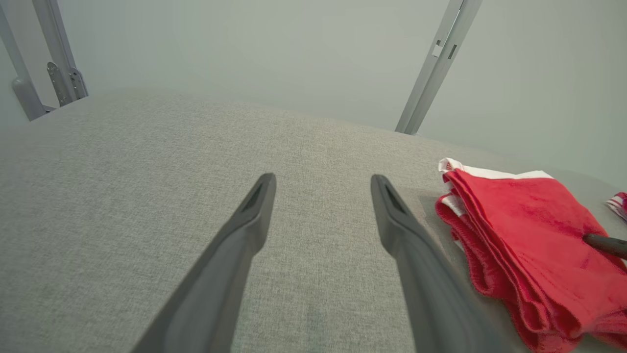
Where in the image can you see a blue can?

not in the image

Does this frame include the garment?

yes

